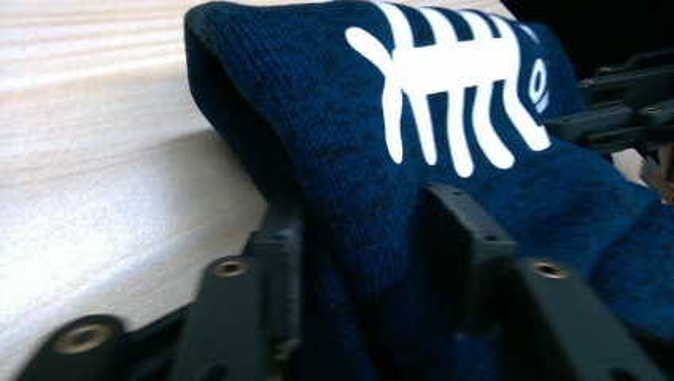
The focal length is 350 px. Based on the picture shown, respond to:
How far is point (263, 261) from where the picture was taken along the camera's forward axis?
6.7 cm

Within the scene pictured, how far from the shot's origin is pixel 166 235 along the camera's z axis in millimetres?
100

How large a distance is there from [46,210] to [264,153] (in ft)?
0.192

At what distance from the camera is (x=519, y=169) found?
0.128 metres

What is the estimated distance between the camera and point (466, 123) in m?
0.112

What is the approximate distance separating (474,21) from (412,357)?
0.109 m

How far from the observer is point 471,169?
110 millimetres

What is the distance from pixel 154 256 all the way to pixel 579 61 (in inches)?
17.05

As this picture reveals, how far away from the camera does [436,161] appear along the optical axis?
0.331 feet

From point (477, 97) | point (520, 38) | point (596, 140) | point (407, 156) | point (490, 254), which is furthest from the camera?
point (596, 140)

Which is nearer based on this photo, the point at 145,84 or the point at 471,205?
the point at 471,205

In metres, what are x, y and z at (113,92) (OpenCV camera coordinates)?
(-0.073, -0.032, 0.112)

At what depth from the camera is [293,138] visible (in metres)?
0.073

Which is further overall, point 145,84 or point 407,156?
point 145,84

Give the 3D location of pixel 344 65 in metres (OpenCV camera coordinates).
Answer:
(0.002, -0.029, 0.080)

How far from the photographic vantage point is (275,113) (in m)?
0.072

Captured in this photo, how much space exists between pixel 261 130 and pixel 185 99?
0.172 ft
